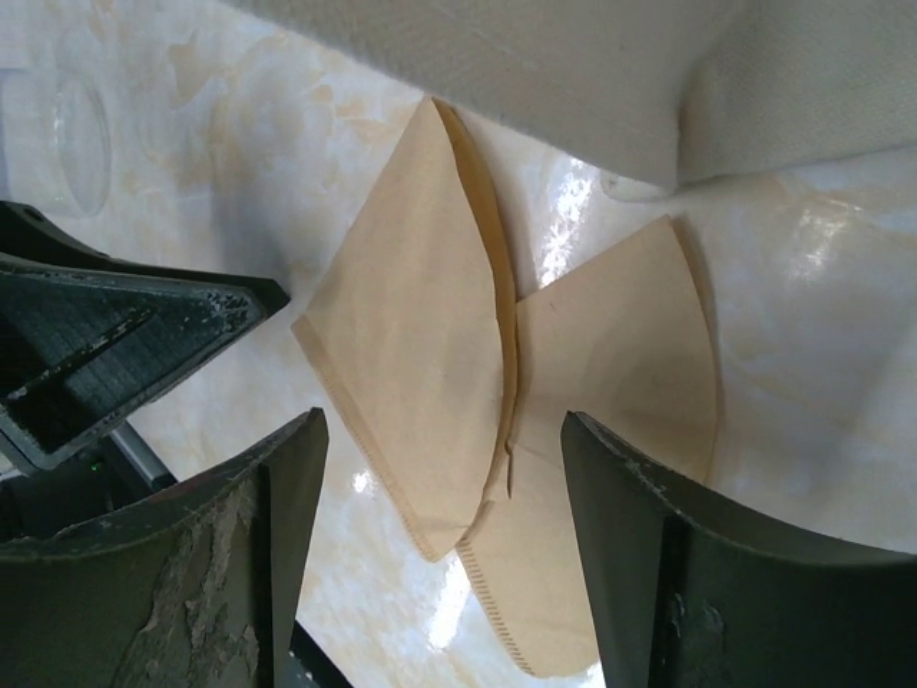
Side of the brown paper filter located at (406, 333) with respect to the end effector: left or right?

Left!

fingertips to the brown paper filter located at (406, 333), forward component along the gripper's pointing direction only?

About 52 mm, forward only.

